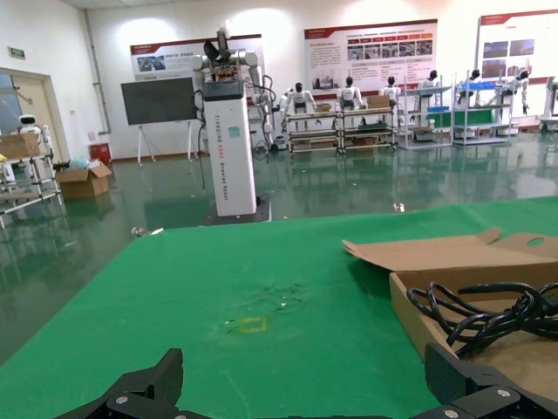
How far away from the viewer does pixel column 33, row 85 sit, in m? No need to be exact. Tell me briefly. -> Somewhere near 5.5 meters.
How far away from the viewer does pixel column 276, row 297 sit, in m? No need to be exact. Tell me briefly. -> Somewhere near 0.6 meters.
How far away from the viewer does pixel column 342, row 181 sit, in m? No need to be exact. Tell me briefly. -> Somewhere near 4.2 meters.
How far away from the viewer does pixel column 433, row 106 sit, in m? No need to be exact. Tell me briefly. -> Somewhere near 5.9 meters.
How far away from the viewer does pixel column 116, row 219 sit, in m? No need to be exact. Tell me briefly. -> Somewhere near 3.7 meters.
